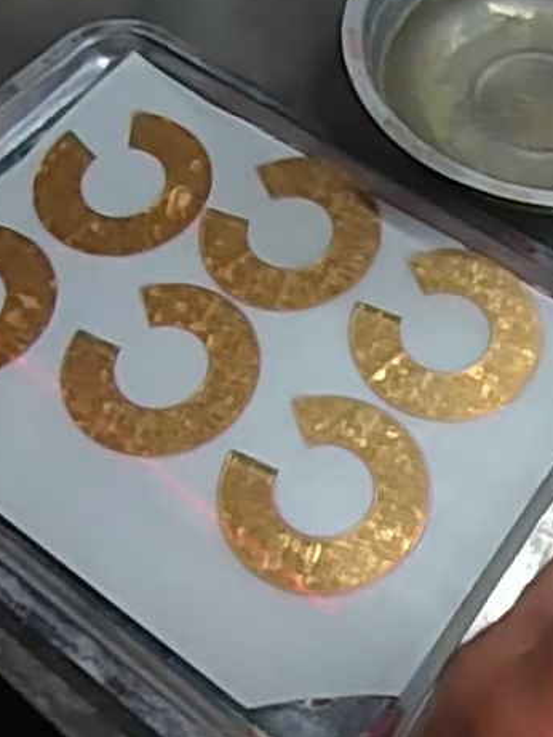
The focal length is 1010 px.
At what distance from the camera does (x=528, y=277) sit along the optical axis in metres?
0.45

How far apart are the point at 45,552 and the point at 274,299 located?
0.15 m

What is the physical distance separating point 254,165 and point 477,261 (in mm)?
122

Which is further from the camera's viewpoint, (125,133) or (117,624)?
(125,133)

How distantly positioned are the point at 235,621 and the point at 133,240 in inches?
7.56

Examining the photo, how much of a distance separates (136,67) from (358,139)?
0.409 feet

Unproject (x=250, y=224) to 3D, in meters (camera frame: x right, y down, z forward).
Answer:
(-0.012, -0.070, 0.487)

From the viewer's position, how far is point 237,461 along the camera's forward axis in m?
0.43

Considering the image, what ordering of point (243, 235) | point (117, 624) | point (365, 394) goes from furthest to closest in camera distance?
1. point (243, 235)
2. point (365, 394)
3. point (117, 624)

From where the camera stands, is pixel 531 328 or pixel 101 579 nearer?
pixel 101 579

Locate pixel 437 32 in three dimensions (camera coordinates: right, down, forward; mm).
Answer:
(84, -178, 517)

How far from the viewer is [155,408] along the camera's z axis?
0.45m

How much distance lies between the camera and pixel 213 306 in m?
0.47

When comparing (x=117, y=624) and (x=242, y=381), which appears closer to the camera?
(x=117, y=624)

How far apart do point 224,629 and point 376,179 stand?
22.1cm

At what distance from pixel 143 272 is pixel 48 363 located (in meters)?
0.06

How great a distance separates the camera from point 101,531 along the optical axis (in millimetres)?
409

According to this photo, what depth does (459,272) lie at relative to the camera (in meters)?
0.46

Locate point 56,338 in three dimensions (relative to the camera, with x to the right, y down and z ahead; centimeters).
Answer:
(-9.7, -1.4, 46.7)

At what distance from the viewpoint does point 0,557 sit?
39.9cm

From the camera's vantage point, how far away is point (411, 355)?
17.46 inches

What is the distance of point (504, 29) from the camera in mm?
525

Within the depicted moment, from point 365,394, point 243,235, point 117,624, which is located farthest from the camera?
point 243,235
